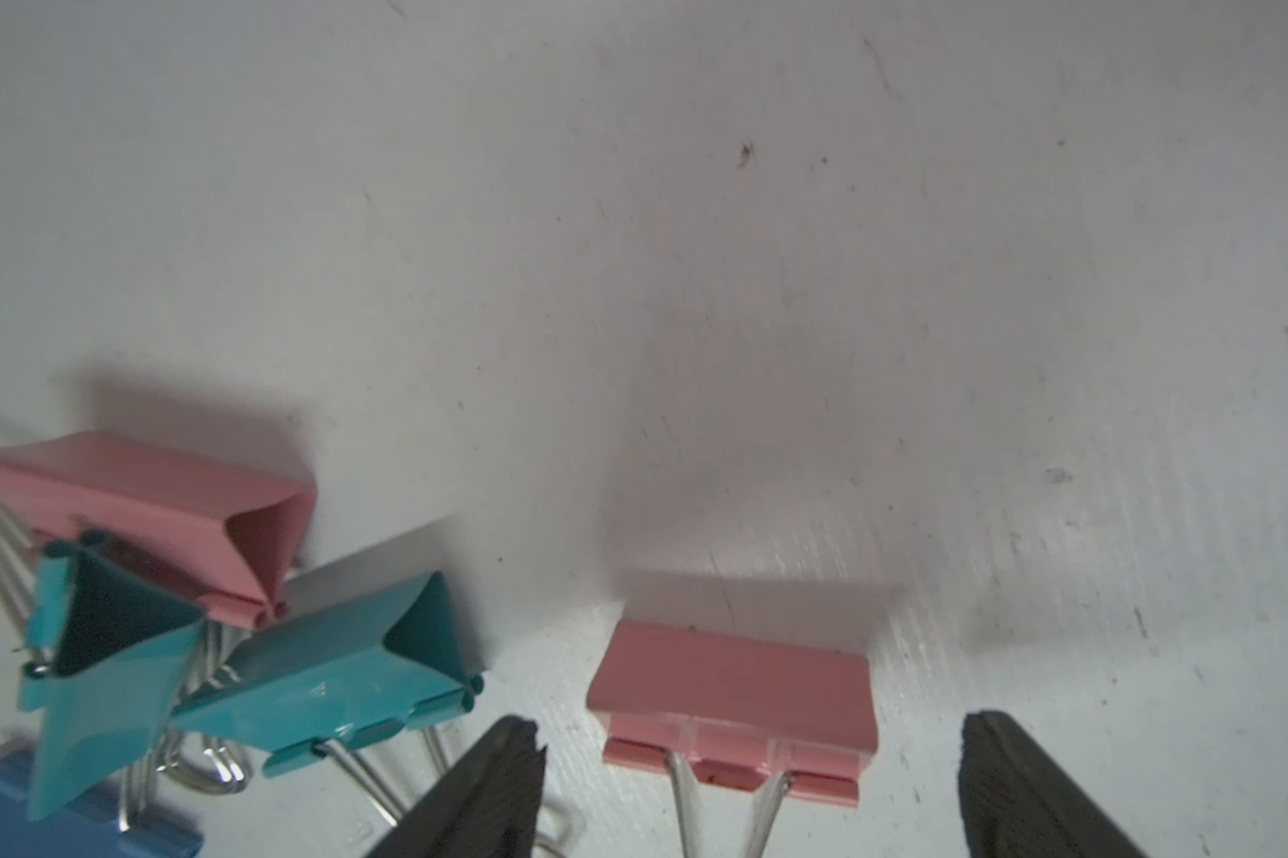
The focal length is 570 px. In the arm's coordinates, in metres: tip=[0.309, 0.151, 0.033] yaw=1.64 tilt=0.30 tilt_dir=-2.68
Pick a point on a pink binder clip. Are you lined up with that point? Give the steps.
Pink binder clip: at (756, 712)
Where the gripper would land: (736, 726)
Offset right in the image ≈ 0.003 m
Offset up in the image ≈ 0.002 m
Image right, in the arm's axes = (cos(yaw), sin(yaw)) = (cos(1.64), sin(1.64)) = (-0.069, 0.998)
Image up, in the arm's axes = (-sin(yaw), cos(yaw)) = (-0.998, -0.069)
Move = offset right · image right + offset up · image up = 0.003 · (-0.069, 0.998) + 0.002 · (-0.998, -0.069) = (-0.002, 0.003) m
Target = tip + move = (0.309, 0.151) + (-0.002, 0.003) = (0.307, 0.154) m
Distance to move = √((-0.002)² + 0.003²) = 0.004 m
Lined up (within 0.02 m)? 0.004 < 0.02, so yes
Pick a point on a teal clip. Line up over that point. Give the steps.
Teal clip: at (352, 672)
Where the gripper would land: (736, 726)
Offset right in the image ≈ -0.071 m
Offset up in the image ≈ 0.002 m
Image right, in the arm's axes = (cos(yaw), sin(yaw)) = (cos(1.64), sin(1.64)) = (-0.069, 0.998)
Image up, in the arm's axes = (-sin(yaw), cos(yaw)) = (-0.998, -0.069)
Move = offset right · image right + offset up · image up = -0.071 · (-0.069, 0.998) + 0.002 · (-0.998, -0.069) = (0.003, -0.071) m
Target = tip + move = (0.309, 0.151) + (0.003, -0.071) = (0.312, 0.080) m
Distance to move = √(0.003² + (-0.071)²) = 0.071 m
Lined up before the move (within 0.02 m)? 0.071 ≥ 0.02, so no
